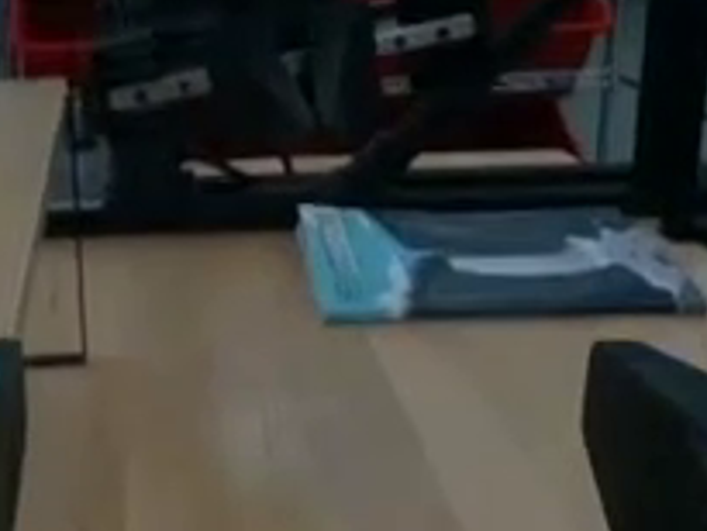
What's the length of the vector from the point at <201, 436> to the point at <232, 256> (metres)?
0.227 metres
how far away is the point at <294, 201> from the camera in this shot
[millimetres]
770 millimetres
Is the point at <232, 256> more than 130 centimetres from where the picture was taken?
no
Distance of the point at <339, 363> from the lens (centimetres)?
57.6 centimetres
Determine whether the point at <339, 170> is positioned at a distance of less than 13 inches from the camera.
no
